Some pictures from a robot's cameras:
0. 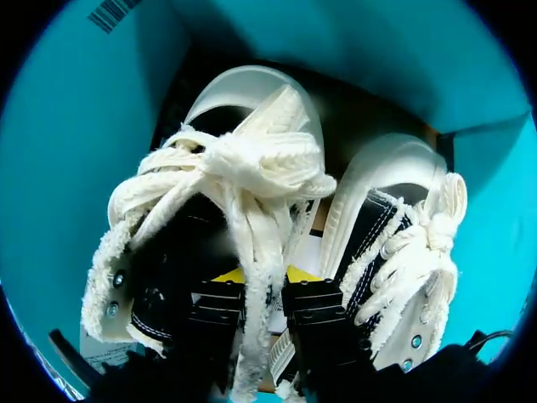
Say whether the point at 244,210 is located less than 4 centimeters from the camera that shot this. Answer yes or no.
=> no
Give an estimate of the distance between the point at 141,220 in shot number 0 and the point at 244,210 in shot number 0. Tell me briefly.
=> Roughly 4.7 centimeters.
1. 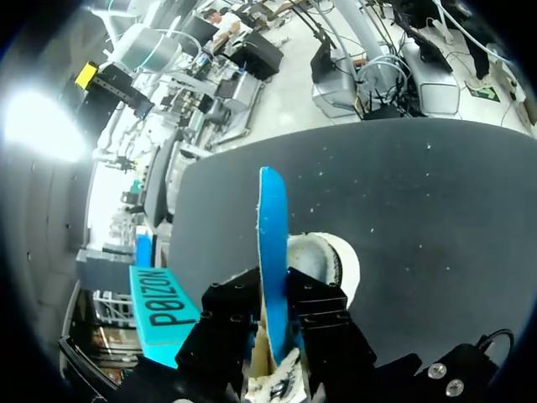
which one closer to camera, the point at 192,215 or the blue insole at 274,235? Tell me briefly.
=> The blue insole at 274,235 is in front.
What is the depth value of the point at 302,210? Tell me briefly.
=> It's about 20.6 centimeters away.
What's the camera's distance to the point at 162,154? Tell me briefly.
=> Maybe 129.7 centimeters.
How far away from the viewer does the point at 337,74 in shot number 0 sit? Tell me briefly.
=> Approximately 11.5 centimeters.
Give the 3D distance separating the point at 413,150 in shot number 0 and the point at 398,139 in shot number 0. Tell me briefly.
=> Looks like 1.6 centimeters.
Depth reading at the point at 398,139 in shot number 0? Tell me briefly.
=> Roughly 9.5 centimeters from the viewpoint.
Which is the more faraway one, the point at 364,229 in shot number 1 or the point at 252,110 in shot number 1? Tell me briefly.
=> the point at 252,110 in shot number 1
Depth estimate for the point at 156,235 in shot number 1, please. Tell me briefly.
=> Depth: 107.0 centimeters.
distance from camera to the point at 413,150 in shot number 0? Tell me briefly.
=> About 8.4 centimeters.
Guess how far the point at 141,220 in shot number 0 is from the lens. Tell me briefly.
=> Its depth is about 6.3 centimeters.
